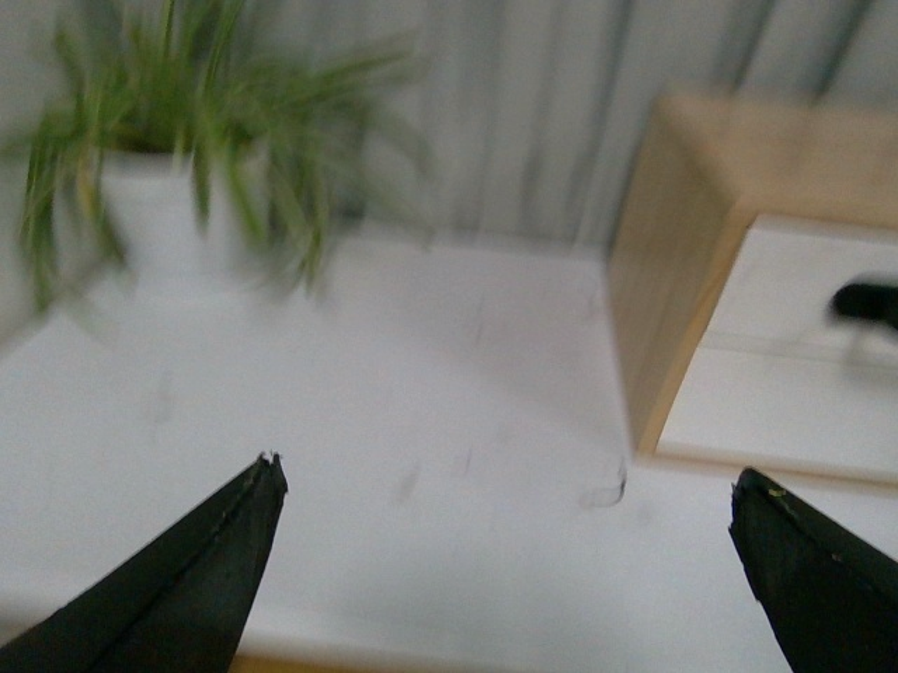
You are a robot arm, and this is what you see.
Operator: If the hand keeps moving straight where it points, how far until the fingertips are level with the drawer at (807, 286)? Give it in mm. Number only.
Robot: 217
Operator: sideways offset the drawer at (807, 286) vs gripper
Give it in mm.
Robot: right: 199
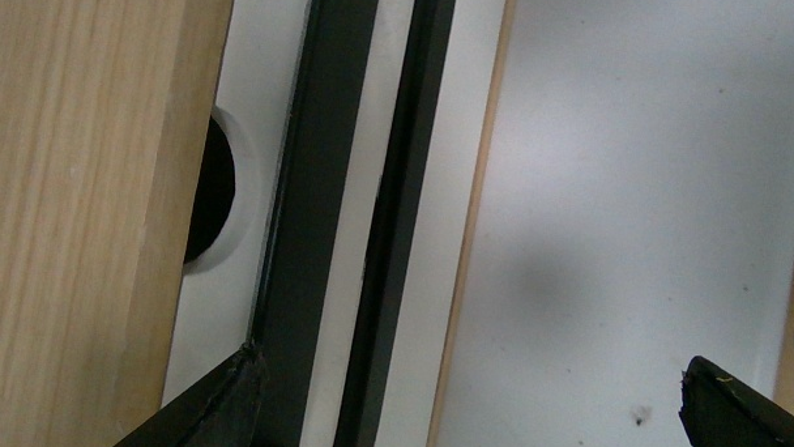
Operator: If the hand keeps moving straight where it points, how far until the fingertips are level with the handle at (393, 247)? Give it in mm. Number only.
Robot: 49
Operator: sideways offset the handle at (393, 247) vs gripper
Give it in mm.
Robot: left: 16
